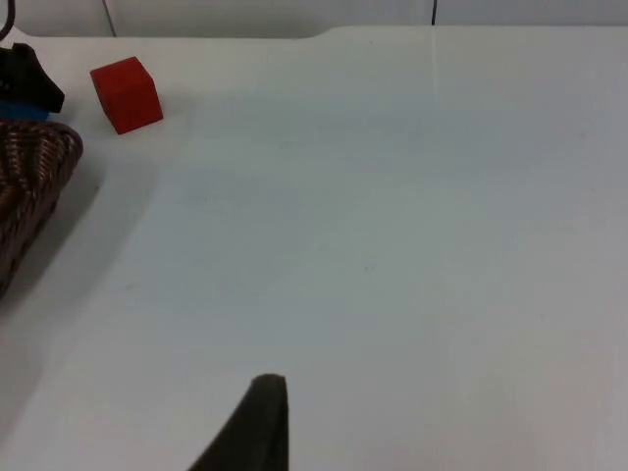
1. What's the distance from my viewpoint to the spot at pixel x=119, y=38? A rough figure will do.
29 inches
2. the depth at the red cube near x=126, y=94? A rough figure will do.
23 inches
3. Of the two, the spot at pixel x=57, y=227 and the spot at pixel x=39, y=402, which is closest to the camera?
the spot at pixel x=39, y=402
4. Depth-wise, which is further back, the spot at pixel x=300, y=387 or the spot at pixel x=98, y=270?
the spot at pixel x=98, y=270
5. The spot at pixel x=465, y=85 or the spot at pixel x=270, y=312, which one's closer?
the spot at pixel x=270, y=312
